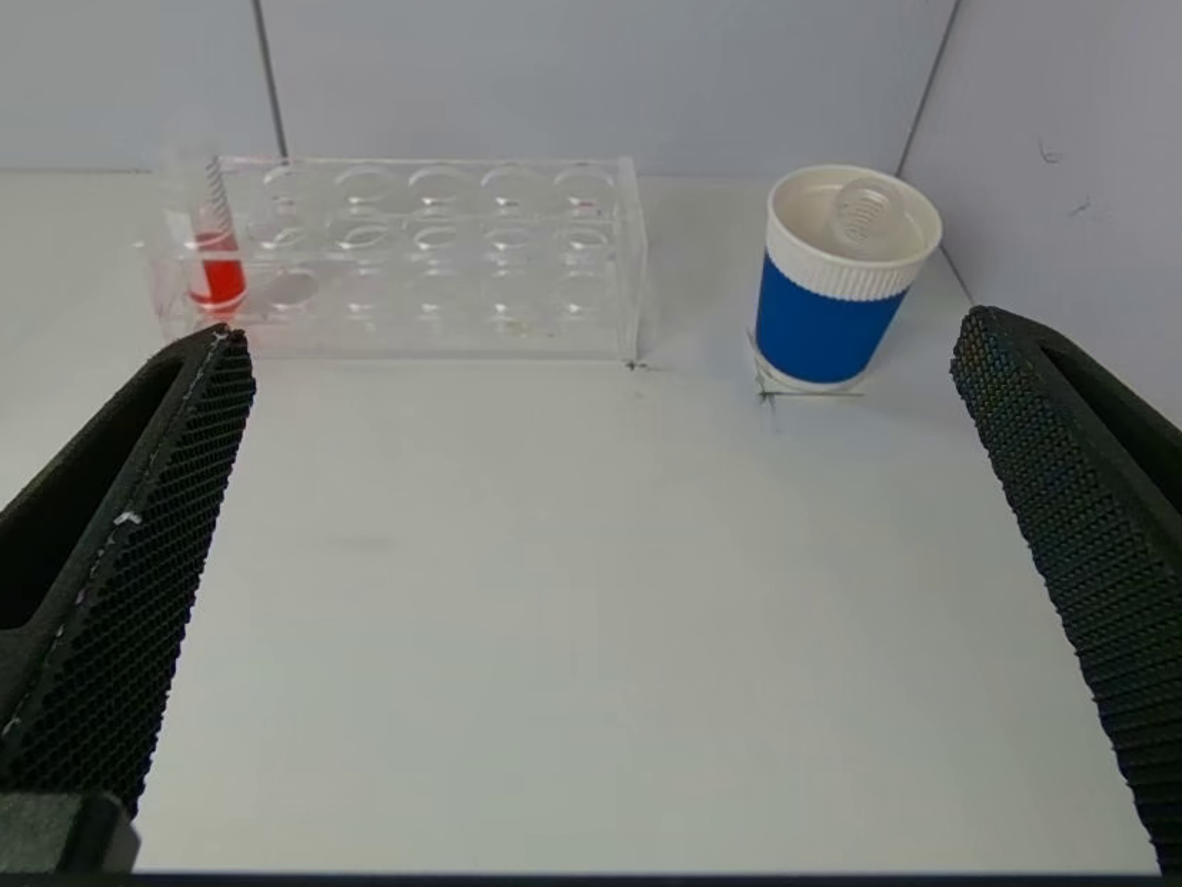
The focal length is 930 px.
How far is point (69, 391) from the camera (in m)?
0.456
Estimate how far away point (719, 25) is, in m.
0.535
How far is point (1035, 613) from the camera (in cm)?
38.3
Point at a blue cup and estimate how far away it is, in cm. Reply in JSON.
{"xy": [839, 273], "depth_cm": 40.2}
